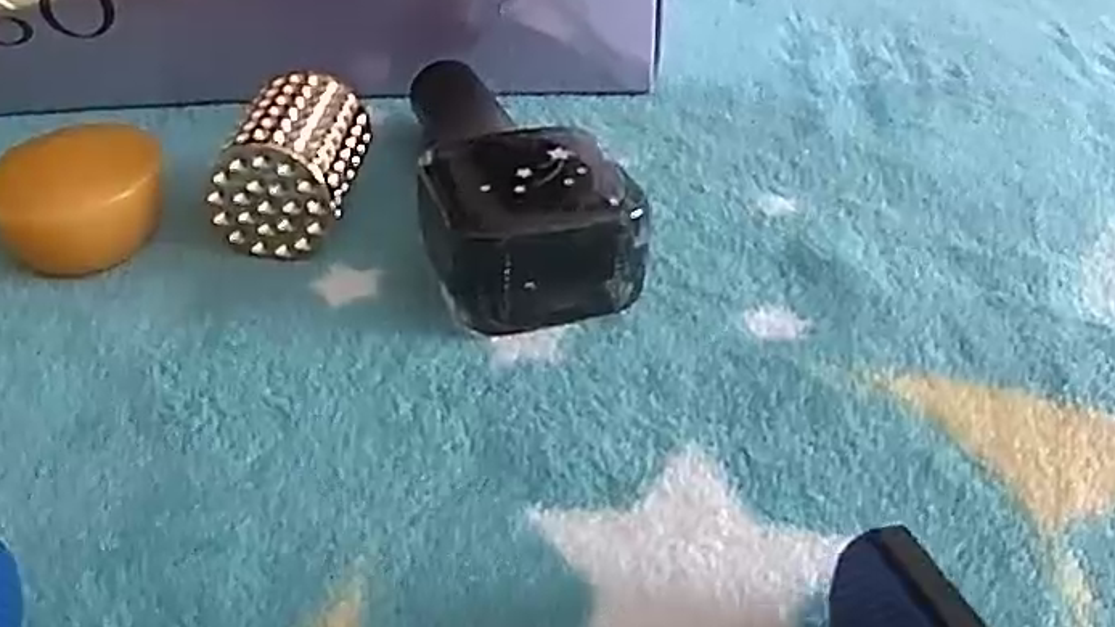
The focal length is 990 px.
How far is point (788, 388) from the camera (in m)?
0.143
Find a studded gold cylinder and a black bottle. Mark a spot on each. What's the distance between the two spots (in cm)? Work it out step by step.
Studded gold cylinder: pixel (288, 164), depth ≈ 16.8 cm
Black bottle: pixel (529, 225), depth ≈ 15.0 cm
Offset in the image plane ≈ 4.1 cm
Depth offset = 16.8 − 15.0 = 1.8 cm
Total distance = √(offset in the image plane² + depth offset²) = √(4.1² + 1.8²) = 4.5 cm
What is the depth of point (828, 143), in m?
0.202
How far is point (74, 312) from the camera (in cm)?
16.8
